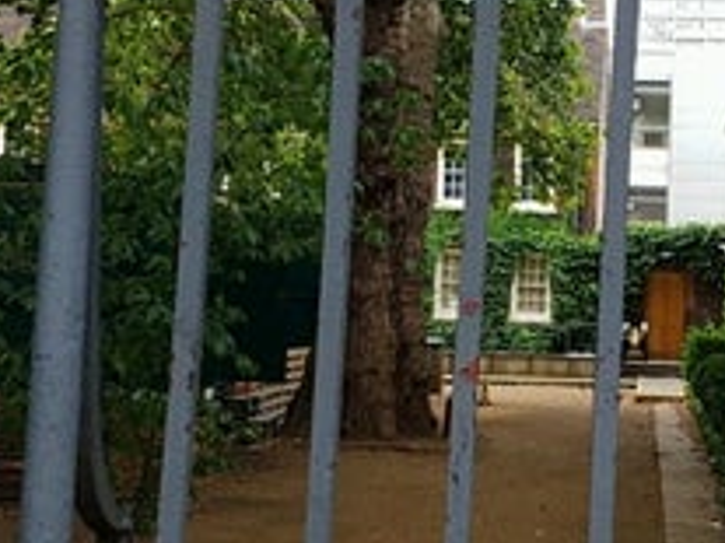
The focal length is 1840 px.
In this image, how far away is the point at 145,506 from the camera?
8.96 metres

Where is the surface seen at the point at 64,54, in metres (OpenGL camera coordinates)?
(-0.45, 0.33, -2.85)

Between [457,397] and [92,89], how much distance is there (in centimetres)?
74

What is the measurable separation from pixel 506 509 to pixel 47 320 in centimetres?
1037

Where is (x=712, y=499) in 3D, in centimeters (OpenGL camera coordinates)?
(236, -154, -1227)

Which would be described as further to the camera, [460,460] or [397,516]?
[397,516]

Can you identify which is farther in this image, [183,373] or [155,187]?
[155,187]

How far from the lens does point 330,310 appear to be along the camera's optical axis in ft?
9.13

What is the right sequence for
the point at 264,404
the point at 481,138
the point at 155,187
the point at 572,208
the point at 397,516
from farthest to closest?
the point at 572,208 → the point at 264,404 → the point at 397,516 → the point at 155,187 → the point at 481,138

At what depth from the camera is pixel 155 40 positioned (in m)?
12.3

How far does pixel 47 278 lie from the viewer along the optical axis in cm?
286

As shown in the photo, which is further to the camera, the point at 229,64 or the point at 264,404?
the point at 264,404

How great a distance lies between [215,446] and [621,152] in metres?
6.86

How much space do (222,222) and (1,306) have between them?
1.06m

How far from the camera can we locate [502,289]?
36.9 metres

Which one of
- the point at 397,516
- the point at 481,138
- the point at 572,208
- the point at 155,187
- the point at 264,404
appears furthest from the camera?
the point at 572,208

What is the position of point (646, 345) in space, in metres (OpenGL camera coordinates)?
(5.62, -1.46, -36.12)

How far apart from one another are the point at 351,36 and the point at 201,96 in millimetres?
241

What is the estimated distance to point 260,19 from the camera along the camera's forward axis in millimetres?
11526

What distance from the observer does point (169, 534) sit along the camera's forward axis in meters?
2.82

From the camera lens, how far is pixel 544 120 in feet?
92.2

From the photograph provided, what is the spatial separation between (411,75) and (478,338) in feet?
44.3

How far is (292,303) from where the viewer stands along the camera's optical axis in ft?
52.8
